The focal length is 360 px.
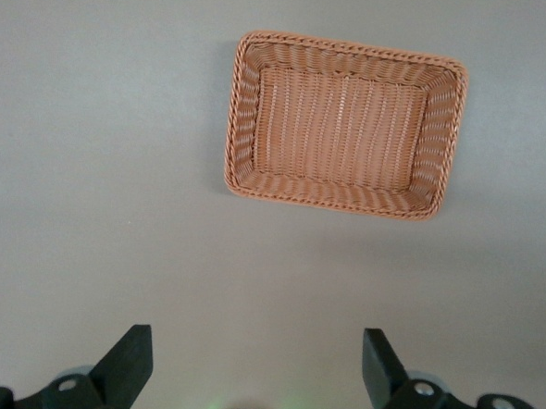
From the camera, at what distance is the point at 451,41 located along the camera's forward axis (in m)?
0.570

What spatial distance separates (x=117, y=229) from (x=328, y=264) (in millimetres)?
382

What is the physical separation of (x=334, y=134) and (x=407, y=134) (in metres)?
0.122

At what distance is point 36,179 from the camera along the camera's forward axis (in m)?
0.633

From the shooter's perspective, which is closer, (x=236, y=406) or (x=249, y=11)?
(x=249, y=11)

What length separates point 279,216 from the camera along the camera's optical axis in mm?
628

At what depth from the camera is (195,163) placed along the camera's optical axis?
0.618 meters

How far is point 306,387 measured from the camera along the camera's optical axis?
2.236 feet

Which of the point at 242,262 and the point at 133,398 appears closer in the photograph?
the point at 133,398

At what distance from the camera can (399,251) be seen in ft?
2.066

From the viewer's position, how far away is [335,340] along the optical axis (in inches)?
26.10

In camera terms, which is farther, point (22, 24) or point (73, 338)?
point (73, 338)

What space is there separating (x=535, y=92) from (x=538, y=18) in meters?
0.110

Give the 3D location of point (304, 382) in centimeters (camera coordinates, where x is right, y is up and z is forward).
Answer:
(6.2, -34.4, 68.0)

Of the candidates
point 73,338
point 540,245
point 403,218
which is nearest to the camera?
point 403,218

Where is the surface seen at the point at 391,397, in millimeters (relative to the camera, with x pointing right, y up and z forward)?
(36, -58, 106)

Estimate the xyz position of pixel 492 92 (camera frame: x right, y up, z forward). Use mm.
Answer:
(361, 183, 580)

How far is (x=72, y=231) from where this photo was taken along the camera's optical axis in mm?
647

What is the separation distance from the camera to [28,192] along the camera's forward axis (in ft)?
2.091

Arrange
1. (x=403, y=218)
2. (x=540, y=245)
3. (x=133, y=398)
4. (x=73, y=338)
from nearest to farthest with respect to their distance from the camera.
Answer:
(x=133, y=398) → (x=403, y=218) → (x=540, y=245) → (x=73, y=338)

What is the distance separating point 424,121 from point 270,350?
49.2 cm

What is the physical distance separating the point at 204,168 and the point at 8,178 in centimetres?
34.7

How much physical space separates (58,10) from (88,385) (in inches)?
26.20
